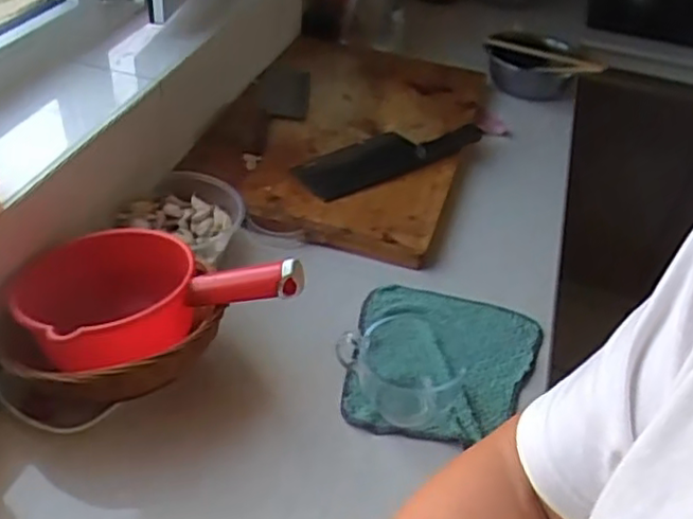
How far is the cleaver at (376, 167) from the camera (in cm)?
110.8
